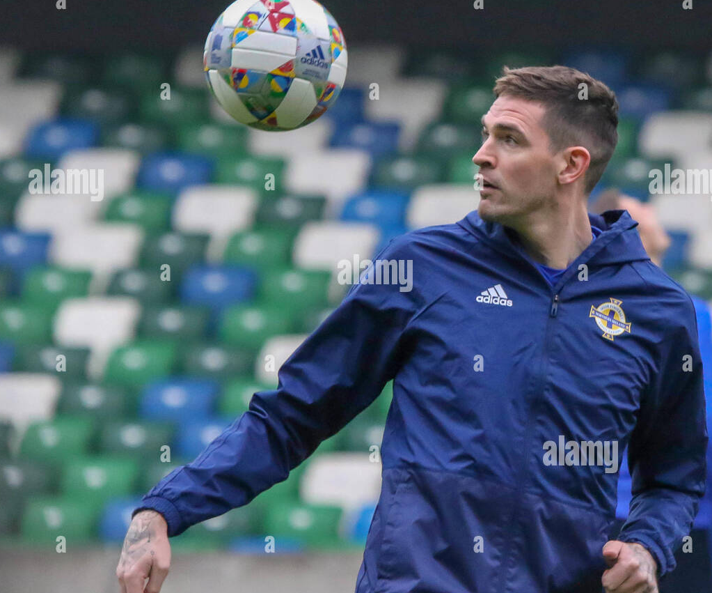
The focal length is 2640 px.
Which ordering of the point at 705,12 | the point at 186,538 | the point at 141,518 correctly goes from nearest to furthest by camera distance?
the point at 141,518, the point at 186,538, the point at 705,12

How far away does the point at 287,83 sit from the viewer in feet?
24.1

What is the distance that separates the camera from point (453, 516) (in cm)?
512

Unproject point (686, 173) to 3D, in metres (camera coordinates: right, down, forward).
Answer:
(2.55, -0.95, 20.34)

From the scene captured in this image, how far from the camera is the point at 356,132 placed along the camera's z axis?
22287 mm

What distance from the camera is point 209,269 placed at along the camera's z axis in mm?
19400

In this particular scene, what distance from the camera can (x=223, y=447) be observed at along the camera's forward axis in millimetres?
5235

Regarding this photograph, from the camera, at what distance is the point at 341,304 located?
5.51 metres

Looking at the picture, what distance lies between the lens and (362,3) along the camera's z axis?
2249cm

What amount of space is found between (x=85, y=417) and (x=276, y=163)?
5454 mm

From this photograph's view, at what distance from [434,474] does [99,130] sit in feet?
58.3

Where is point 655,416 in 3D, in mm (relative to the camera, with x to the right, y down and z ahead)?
(651, 260, 5721)

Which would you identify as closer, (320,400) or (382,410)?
(320,400)

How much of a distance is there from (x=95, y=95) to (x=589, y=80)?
697 inches

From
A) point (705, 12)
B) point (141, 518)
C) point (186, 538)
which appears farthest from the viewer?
point (705, 12)

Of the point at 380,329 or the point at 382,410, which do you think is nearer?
the point at 380,329

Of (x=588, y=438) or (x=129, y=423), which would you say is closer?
(x=588, y=438)

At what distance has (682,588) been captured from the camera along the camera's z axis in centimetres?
807

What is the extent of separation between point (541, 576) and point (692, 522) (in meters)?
0.67

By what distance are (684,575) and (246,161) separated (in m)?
13.9

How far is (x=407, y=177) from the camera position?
20.8m

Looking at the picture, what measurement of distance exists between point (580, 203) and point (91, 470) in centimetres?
994

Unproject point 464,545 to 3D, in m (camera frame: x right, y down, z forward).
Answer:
(0.21, 0.48, 5.11)
